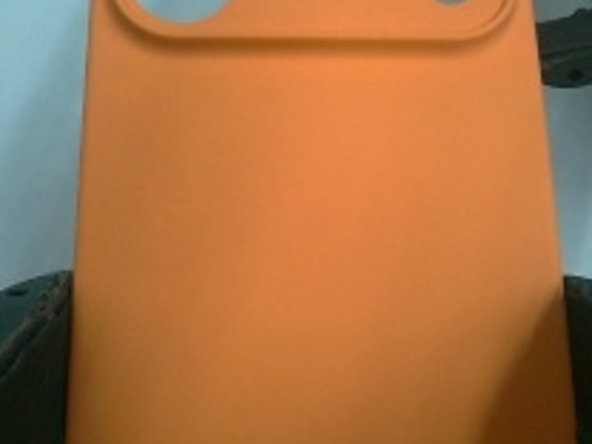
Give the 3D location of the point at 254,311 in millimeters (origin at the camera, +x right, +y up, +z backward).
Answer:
(-6, -13, -85)

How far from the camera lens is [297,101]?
0.092 m

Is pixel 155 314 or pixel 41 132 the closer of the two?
pixel 155 314

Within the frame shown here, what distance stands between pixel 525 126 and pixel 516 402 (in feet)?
0.131

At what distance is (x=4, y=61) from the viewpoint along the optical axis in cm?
18.8

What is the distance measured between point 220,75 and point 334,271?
0.108 ft

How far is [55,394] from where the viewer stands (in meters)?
0.079

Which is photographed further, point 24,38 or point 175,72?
point 24,38

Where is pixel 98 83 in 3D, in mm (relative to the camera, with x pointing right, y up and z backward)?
(-29, 20, -90)

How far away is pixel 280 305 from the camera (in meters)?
0.085

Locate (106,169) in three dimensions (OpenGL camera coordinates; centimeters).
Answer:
(-2.7, 0.7, -8.8)

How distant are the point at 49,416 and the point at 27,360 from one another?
0.011 metres

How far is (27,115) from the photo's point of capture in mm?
183

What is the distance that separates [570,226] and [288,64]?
131 mm

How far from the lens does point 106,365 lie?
0.269ft

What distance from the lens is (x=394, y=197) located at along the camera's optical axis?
90 millimetres

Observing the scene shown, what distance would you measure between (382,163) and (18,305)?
0.054 meters

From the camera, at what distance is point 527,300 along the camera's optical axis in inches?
3.49

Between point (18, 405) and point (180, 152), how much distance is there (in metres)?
0.040

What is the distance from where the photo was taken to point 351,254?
8.8 cm

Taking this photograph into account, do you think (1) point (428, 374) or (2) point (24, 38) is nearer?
(1) point (428, 374)
